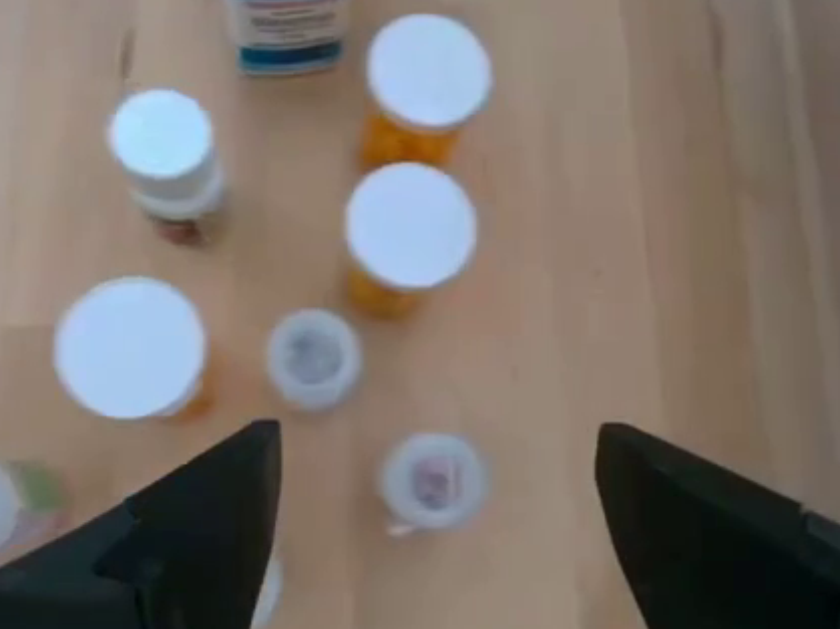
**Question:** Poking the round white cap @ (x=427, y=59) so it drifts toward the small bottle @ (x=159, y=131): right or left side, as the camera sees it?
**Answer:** Right.

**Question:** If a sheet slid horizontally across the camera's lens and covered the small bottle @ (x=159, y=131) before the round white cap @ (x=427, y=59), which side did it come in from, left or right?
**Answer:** Left.

